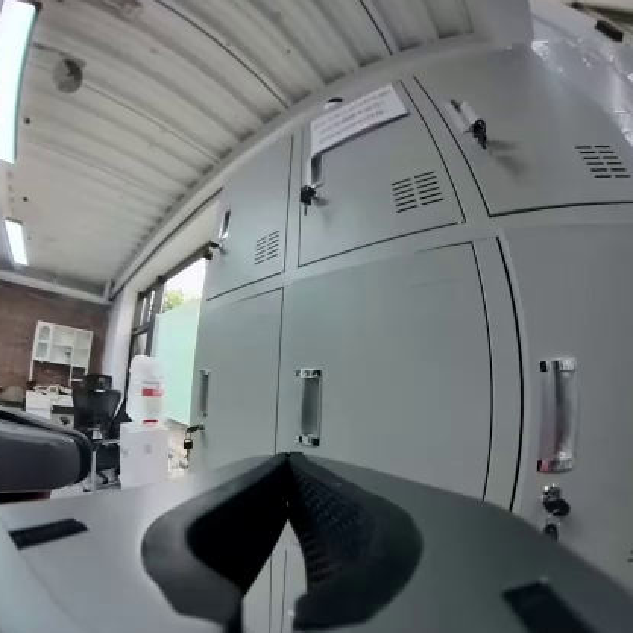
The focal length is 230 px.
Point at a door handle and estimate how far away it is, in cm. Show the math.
Pixel: (307, 409)
Edges: (309, 369), (311, 445)
Size in pixels = √((311 − 309)² + (445 − 369)²) = 76 px
Physical size ≈ 10.9 cm
Distance from the camera = focal length × physical size ÷ size in pixels = 230 × 10.9 ÷ 76 = 33.0 cm
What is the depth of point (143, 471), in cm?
123.4
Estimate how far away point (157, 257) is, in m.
2.338
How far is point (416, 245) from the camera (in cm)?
26.4
